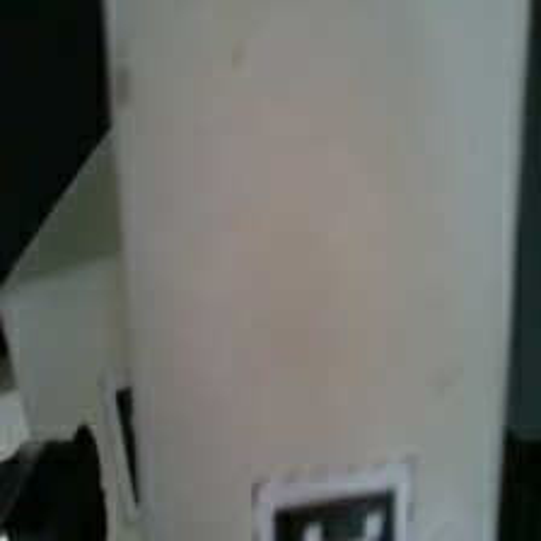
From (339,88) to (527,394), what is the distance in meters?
0.304

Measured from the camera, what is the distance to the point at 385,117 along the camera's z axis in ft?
0.187

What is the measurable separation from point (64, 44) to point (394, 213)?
194 millimetres

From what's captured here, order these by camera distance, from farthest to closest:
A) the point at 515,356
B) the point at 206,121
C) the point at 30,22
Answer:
the point at 515,356 > the point at 30,22 > the point at 206,121

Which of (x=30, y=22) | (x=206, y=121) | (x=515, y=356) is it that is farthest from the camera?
(x=515, y=356)

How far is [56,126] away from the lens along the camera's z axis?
20.2 centimetres

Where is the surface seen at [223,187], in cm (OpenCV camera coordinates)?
(-0.7, -0.7, 5.6)

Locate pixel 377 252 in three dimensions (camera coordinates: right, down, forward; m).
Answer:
(0.017, -0.001, 0.061)

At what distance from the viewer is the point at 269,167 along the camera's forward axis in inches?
2.21

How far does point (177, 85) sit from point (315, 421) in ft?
0.118

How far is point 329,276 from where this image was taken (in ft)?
0.198

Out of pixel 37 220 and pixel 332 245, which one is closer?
pixel 332 245

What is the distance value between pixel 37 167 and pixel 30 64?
0.030 metres

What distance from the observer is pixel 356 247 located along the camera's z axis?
0.060 m

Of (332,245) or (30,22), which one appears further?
(30,22)

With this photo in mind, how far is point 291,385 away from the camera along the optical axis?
61 millimetres

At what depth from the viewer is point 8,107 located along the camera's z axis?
19.6 cm

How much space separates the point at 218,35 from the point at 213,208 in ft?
0.044

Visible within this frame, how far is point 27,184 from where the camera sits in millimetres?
205

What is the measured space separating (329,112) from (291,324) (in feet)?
0.063

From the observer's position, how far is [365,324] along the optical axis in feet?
0.205

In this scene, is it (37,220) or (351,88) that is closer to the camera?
(351,88)

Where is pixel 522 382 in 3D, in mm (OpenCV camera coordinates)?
(185, 49, 285)
